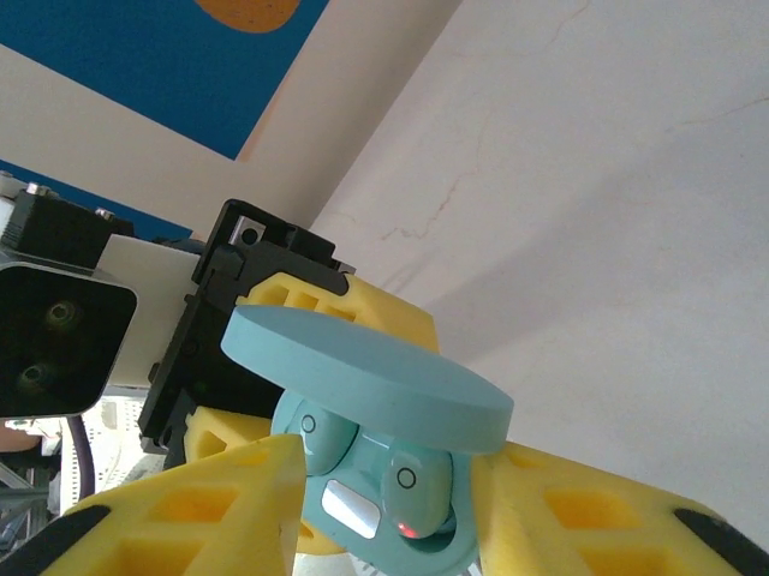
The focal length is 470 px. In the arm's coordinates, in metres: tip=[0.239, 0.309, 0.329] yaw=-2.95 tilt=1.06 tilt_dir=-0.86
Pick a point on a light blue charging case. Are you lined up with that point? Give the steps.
Light blue charging case: pixel (391, 419)
Going straight down, the gripper lands at: (394, 456)
Error right in the image ≈ 0.017 m
Error up in the image ≈ 0.004 m
Image right, in the arm's axes = (cos(yaw), sin(yaw)) = (cos(-2.95), sin(-2.95)) = (-0.982, -0.190)
Image up, in the arm's axes = (-sin(yaw), cos(yaw)) = (0.190, -0.982)
Move = error right × image right + error up × image up = 0.017 × (-0.982, -0.190) + 0.004 × (0.190, -0.982) = (-0.016, -0.007) m
New position = tip + move = (0.239, 0.309) + (-0.016, -0.007) = (0.223, 0.302) m
Distance to move = √((-0.016)² + (-0.007)²) = 0.017 m
Lined up (within 0.02 m)? 0.017 < 0.02, so yes
